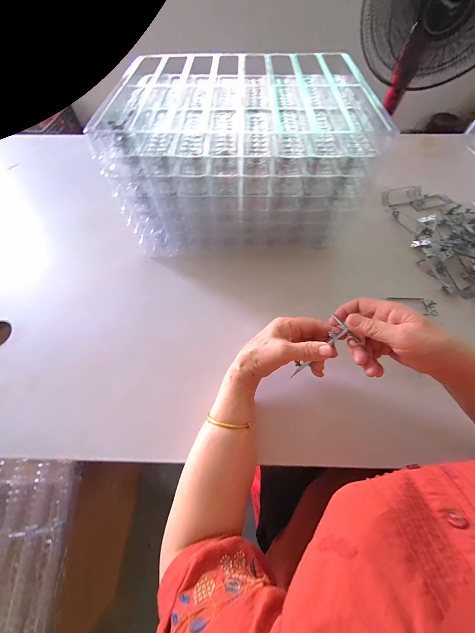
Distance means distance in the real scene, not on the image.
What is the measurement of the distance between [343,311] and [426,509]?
215 millimetres

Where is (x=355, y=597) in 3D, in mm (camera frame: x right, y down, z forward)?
(78, 186, 154)

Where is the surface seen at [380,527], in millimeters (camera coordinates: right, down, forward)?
(115, 171, 188)

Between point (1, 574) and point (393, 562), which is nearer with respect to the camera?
point (393, 562)

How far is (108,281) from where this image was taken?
507mm

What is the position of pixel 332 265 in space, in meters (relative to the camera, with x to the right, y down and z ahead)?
(0.201, -0.107, 0.491)

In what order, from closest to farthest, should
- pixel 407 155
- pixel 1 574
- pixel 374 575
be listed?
1. pixel 374 575
2. pixel 1 574
3. pixel 407 155

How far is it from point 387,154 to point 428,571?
30.33 inches

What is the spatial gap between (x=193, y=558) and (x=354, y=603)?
0.151 m

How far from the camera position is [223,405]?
0.310 m

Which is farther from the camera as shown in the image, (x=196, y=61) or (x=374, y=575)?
(x=196, y=61)

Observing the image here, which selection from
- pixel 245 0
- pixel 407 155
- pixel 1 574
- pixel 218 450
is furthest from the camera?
pixel 245 0

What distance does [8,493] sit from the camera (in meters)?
0.493

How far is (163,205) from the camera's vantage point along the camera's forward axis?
42.1cm

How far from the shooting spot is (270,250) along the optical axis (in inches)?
19.71

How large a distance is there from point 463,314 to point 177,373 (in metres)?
0.605

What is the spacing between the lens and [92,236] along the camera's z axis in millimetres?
538

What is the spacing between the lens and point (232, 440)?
0.301m

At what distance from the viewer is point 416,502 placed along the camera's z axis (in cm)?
20.8

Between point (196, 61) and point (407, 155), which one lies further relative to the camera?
point (407, 155)

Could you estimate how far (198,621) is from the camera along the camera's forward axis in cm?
18.8

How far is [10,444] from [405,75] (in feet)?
4.758

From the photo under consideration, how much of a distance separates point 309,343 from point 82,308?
0.456 meters
